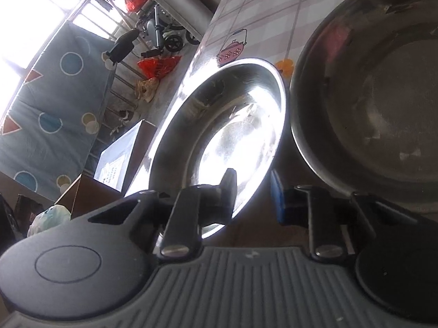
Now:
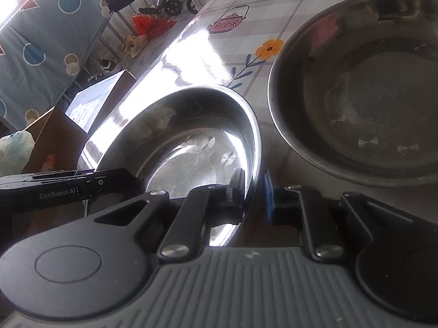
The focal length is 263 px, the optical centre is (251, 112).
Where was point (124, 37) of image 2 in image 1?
[134, 84]
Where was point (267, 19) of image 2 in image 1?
[269, 39]
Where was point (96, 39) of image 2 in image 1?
[107, 93]
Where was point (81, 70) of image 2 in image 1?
[101, 126]
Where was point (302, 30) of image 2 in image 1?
[309, 46]
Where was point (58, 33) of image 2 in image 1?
[69, 96]
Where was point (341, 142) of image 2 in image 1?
[382, 162]
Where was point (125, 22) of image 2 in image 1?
[132, 70]
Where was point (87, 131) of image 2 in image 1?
[119, 190]
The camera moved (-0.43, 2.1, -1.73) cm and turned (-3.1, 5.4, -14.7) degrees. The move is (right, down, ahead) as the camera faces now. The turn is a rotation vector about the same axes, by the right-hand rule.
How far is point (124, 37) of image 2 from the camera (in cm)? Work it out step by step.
Same point in image 1: (134, 84)
Lens distortion: too large to triangulate
Depth by eye ≈ 217.2 cm
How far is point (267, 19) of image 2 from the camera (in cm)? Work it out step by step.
Same point in image 1: (269, 39)
Lens distortion: too large to triangulate
Depth by eye ≈ 35.0 cm
